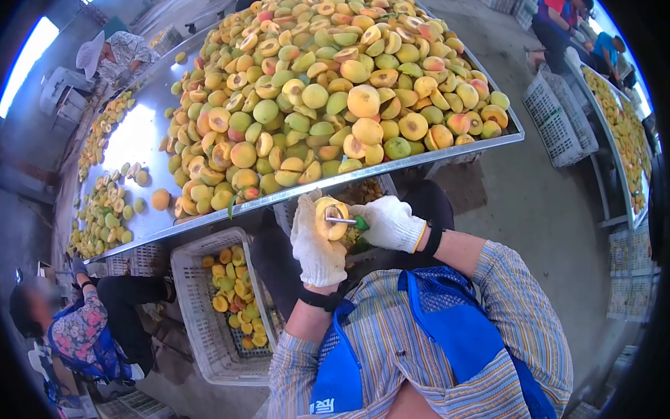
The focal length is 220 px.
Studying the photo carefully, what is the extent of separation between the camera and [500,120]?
1.494 ft

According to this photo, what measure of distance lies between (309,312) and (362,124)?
0.38m

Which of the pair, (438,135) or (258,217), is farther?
(258,217)

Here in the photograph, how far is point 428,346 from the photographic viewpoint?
0.22m

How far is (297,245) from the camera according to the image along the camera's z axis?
1.048 ft

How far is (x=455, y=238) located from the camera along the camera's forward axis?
1.108ft

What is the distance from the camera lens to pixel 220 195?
0.49 m

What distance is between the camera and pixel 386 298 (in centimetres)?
35.9

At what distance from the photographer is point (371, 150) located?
457 millimetres

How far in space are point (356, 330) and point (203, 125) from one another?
2.013 feet

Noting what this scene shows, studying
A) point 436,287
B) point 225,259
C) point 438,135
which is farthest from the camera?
point 225,259

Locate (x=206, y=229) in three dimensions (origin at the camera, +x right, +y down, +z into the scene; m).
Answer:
(-0.638, 0.102, 0.981)

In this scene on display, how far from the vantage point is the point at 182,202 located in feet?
1.64

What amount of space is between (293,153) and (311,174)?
0.306ft

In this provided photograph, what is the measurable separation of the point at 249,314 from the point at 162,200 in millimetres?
565

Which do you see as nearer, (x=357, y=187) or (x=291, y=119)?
(x=291, y=119)

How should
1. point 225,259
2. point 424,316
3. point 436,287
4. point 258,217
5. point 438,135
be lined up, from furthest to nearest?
1. point 258,217
2. point 225,259
3. point 438,135
4. point 436,287
5. point 424,316

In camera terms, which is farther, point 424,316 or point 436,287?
point 436,287

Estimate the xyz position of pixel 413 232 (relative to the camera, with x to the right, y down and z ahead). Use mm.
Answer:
(131, 38, 357)

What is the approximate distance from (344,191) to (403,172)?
11.07 inches

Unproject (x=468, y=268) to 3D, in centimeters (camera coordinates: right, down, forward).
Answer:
(22.8, 9.9, 32.3)

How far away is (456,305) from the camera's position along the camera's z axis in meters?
0.26

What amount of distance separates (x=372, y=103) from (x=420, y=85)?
14.2 centimetres
